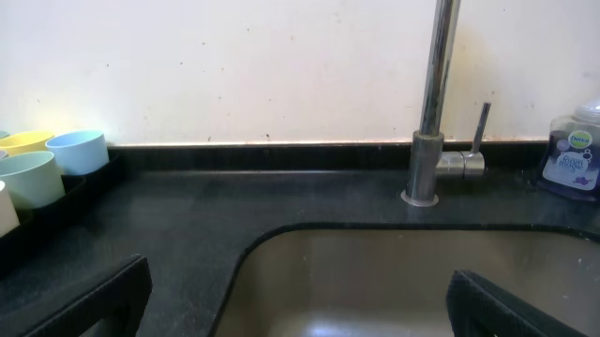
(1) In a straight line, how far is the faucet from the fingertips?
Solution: 33.3 cm
